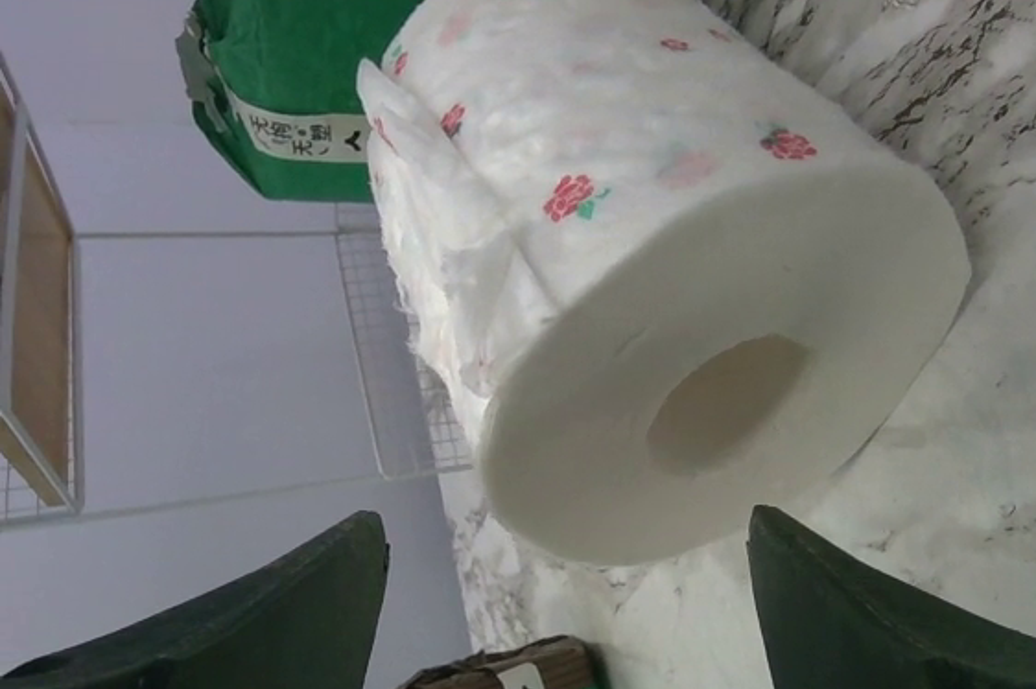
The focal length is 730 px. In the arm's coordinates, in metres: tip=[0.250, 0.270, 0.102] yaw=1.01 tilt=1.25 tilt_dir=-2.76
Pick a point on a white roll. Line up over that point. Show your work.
White roll: pixel (677, 282)
Where the gripper would land: (894, 471)
Error right in the image ≈ 0.025 m (measured in the arm's xy plane; from this camera angle, the point appears left of the landing spot)
Error up in the image ≈ 0.051 m
Image right, in the arm's axes = (cos(yaw), sin(yaw)) = (cos(1.01), sin(1.01)) = (0.532, 0.847)
Image up, in the arm's axes = (-sin(yaw), cos(yaw)) = (-0.847, 0.532)
Move = error right * image right + error up * image up = 0.025 * (0.532, 0.847) + 0.051 * (-0.847, 0.532) = (-0.030, 0.048) m
New position = tip + move = (0.250, 0.270) + (-0.030, 0.048) = (0.220, 0.318) m
Distance to move = sqrt((-0.030)^2 + 0.048^2) = 0.057 m
Lined up before the move (within 0.02 m)? 0.057 >= 0.02, so no
